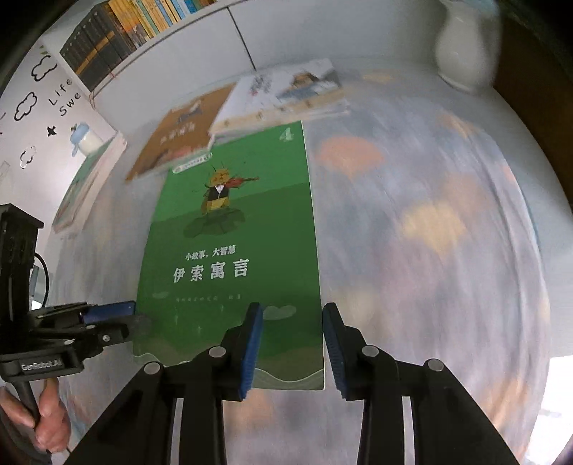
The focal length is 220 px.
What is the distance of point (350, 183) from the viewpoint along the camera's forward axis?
0.15m

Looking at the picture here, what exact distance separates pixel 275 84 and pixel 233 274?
284mm

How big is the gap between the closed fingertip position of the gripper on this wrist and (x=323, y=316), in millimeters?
23

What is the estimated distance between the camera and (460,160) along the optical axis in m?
0.14

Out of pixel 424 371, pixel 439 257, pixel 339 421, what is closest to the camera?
pixel 424 371

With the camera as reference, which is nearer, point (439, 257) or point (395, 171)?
point (439, 257)

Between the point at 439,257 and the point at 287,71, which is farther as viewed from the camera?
the point at 287,71

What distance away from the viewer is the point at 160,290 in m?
0.16

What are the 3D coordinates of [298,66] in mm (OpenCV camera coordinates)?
(17, -321, 280)

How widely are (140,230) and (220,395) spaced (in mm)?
208

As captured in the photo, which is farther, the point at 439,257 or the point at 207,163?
the point at 207,163

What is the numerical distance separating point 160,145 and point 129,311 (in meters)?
0.25

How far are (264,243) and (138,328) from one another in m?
0.13

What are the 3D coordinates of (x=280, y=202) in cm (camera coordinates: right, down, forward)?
(-0.6, -3.7, 15.9)

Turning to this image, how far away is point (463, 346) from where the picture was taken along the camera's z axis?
94 millimetres

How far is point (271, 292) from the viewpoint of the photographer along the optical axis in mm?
134

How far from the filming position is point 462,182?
13.1 centimetres

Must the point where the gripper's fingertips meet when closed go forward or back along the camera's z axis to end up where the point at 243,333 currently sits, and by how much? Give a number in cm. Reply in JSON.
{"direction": "back", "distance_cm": 3.9}

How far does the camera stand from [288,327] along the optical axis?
4.87 inches

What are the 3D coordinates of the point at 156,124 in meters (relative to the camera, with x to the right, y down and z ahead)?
(-0.269, -0.264, 0.336)

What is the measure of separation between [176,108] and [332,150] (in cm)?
36.6

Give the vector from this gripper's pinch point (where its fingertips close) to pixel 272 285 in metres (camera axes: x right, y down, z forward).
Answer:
(-0.011, -0.017, 0.006)

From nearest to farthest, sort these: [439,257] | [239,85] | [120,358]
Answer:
[439,257] → [120,358] → [239,85]

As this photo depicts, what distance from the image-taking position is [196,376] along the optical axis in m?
0.06

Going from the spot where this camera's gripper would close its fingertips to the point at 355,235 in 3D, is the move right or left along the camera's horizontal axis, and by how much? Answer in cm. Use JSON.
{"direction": "right", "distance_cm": 4.2}

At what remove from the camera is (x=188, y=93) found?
14.70 inches

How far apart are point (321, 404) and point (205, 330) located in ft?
0.29
